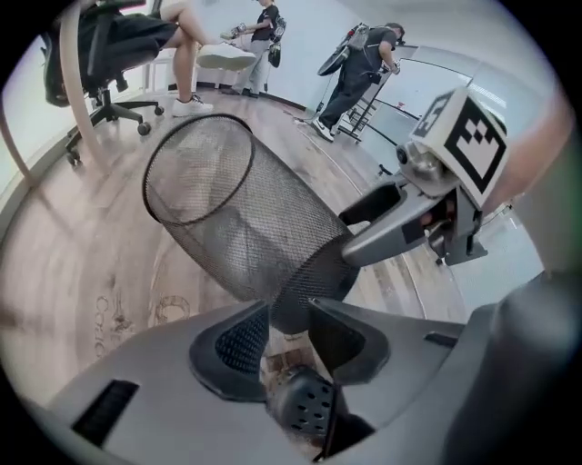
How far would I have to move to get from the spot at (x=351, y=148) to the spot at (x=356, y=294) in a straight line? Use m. About 1.942 m.
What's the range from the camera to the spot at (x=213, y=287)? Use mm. Somewhere near 235 mm.
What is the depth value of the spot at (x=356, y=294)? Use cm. Maybe 34.0 cm.
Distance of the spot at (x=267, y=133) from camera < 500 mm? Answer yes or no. no
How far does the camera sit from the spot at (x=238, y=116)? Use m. 0.837 m, roughly.
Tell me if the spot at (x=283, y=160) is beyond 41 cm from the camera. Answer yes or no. yes
